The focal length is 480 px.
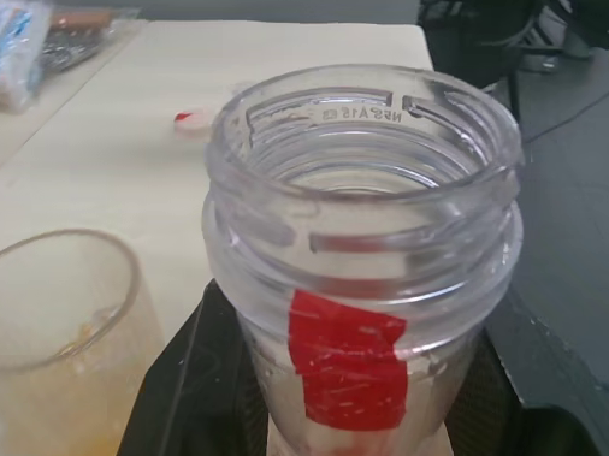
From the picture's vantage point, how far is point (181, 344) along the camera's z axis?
6.6cm

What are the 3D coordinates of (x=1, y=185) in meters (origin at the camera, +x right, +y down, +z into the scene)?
(-0.244, -0.034, 0.377)

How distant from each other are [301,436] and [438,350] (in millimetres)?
24

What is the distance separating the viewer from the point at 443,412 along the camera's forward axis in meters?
0.07

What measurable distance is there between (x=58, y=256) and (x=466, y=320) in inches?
7.06

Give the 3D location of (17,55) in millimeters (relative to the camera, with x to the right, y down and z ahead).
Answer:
(-281, -168, 455)

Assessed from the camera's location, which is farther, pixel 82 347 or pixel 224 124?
pixel 82 347

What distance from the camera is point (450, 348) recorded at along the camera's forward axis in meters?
0.06

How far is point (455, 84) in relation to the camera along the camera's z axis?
0.229 ft

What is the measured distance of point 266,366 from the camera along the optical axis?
0.07 metres

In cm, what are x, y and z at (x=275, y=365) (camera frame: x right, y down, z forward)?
(-0.4, 1.8, 6.3)

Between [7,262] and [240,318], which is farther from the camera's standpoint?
[7,262]

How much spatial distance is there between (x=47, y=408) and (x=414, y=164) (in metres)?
0.15

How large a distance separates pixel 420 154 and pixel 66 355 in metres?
0.13

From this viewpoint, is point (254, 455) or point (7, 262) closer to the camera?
point (254, 455)

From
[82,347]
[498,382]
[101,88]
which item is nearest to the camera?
[498,382]

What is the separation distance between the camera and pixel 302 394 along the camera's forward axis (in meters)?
0.06

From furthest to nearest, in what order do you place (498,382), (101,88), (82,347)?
1. (101,88)
2. (82,347)
3. (498,382)

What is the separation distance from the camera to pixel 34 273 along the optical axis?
190 mm

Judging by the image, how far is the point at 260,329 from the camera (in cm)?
6.3

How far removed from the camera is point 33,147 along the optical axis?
0.42 m

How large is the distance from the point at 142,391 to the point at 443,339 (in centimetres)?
4.0
